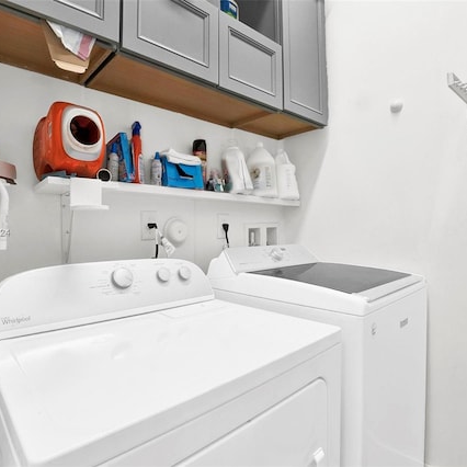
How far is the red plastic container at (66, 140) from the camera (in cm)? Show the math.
Opposite edges: (70, 102), (70, 176)
Real size ≈ 26.7 cm
Size in pixels = 176 - 102 = 74 px
Focal length ≈ 320 px
Depth = focal length · real size / size in pixels = 320 · 26.7 / 74 = 115.5 cm
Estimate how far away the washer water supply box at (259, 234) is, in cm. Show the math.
Opposite edges: (245, 233), (278, 233)
Real size ≈ 22.8 cm
Size in pixels = 278 - 245 = 33 px
Depth = focal length · real size / size in pixels = 320 · 22.8 / 33 = 221.1 cm
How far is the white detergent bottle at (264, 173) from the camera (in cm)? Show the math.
Opposite edges: (258, 143), (270, 197)
Real size ≈ 34.5 cm
Size in pixels = √((270 - 258)² + (197 - 143)²) = 55 px
Depth = focal length · real size / size in pixels = 320 · 34.5 / 55 = 200.7 cm
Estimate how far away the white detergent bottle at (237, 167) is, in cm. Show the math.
Opposite edges: (229, 139), (241, 194)
Real size ≈ 32.4 cm
Size in pixels = √((241 - 229)² + (194 - 139)²) = 56 px
Depth = focal length · real size / size in pixels = 320 · 32.4 / 56 = 185.1 cm
